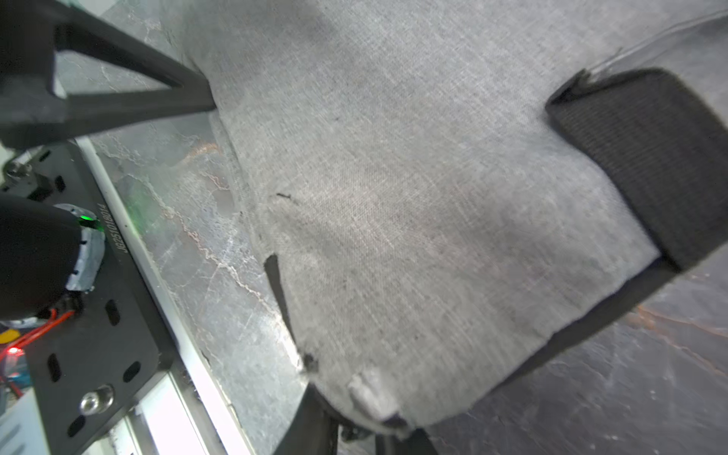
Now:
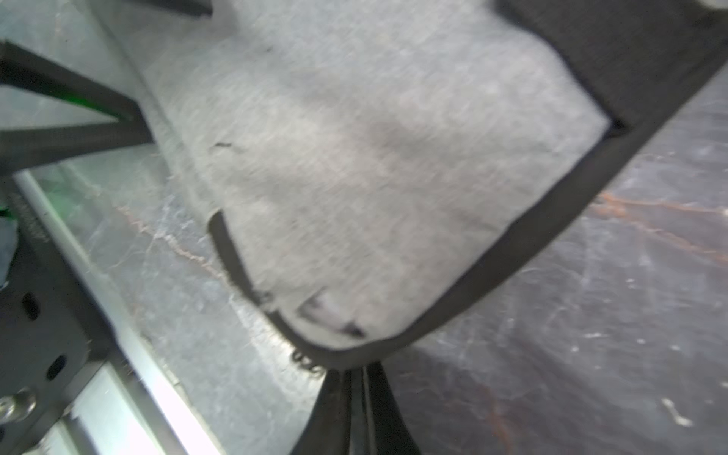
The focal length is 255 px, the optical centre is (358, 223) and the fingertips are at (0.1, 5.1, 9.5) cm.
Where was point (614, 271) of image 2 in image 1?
[638, 380]
